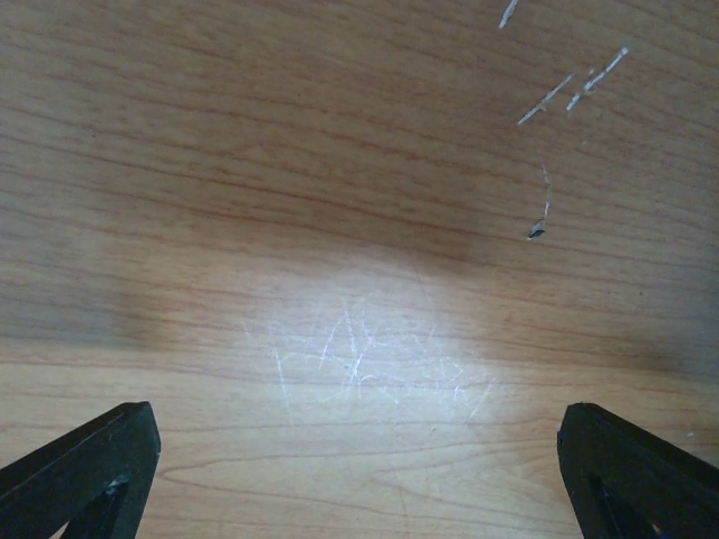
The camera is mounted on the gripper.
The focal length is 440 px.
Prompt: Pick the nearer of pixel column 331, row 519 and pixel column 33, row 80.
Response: pixel column 33, row 80

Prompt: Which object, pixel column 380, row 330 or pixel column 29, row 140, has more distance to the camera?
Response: pixel column 380, row 330

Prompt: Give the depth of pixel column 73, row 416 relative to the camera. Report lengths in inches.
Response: 4.6 inches

